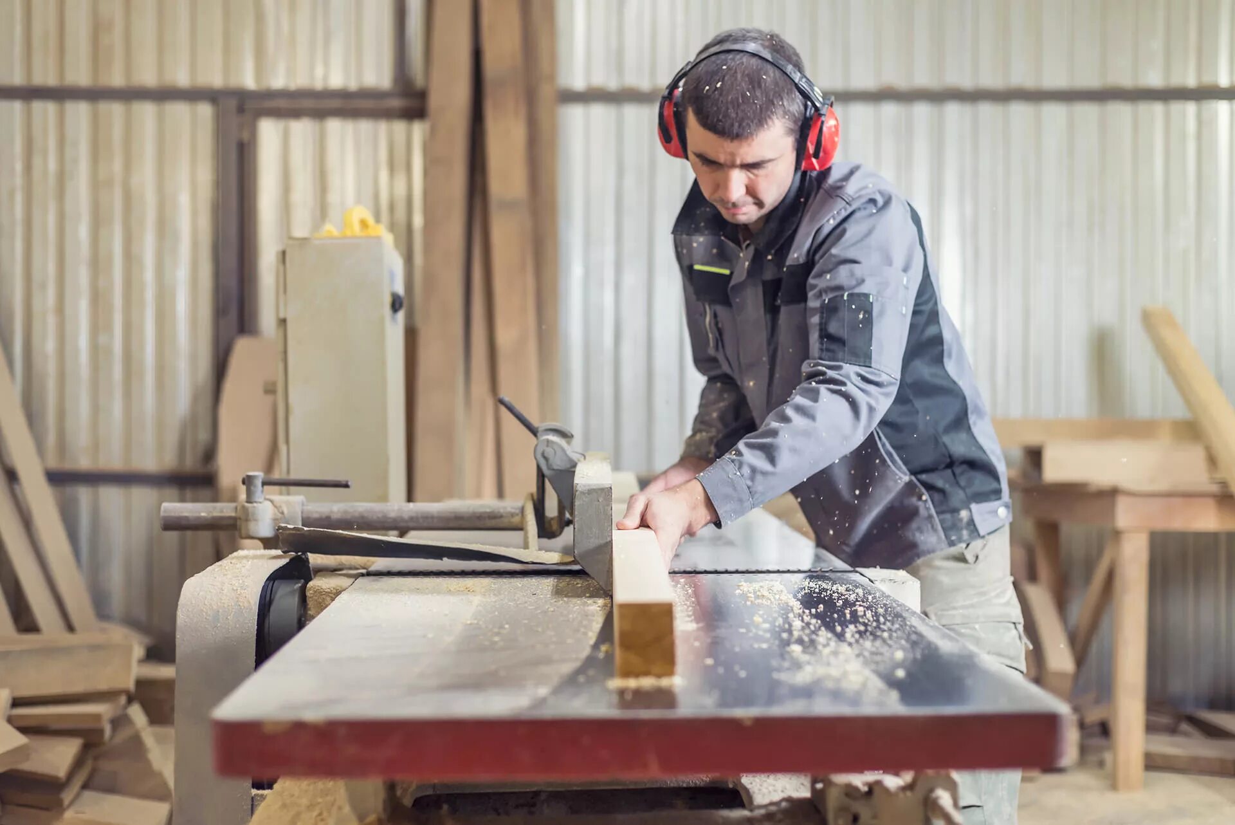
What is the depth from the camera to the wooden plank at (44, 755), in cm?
272.1
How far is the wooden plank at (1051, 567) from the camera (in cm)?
345.9
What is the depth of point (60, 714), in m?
2.844
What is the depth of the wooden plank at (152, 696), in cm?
335.5
